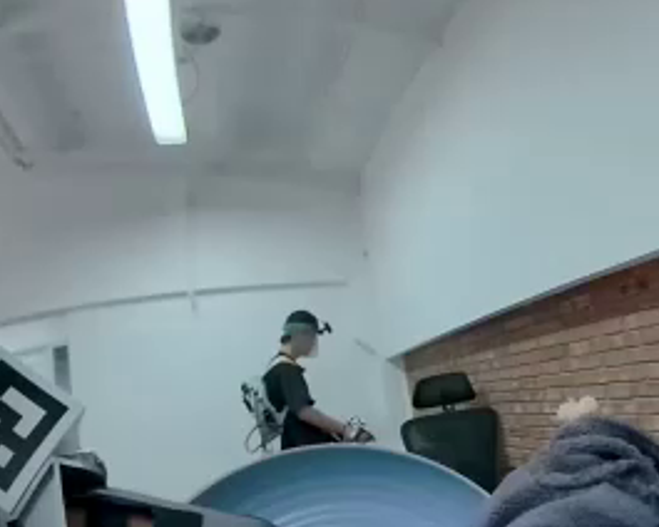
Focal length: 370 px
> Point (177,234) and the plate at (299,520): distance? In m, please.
3.63
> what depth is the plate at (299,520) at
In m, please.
0.21
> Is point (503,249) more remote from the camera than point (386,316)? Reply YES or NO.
NO
